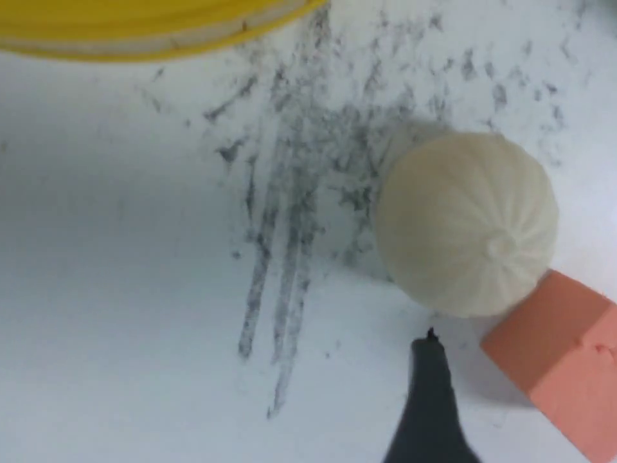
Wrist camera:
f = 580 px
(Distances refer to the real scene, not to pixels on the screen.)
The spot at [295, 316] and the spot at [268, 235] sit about 2.9 cm from each other.
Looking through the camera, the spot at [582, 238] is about 19.7 cm away.
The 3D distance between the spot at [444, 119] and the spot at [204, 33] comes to 7.9 cm.
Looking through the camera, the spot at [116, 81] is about 17.9 cm away.
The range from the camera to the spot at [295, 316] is 19.4 cm.
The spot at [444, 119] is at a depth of 18.8 cm.
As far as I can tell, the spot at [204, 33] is 17.7 cm from the camera.
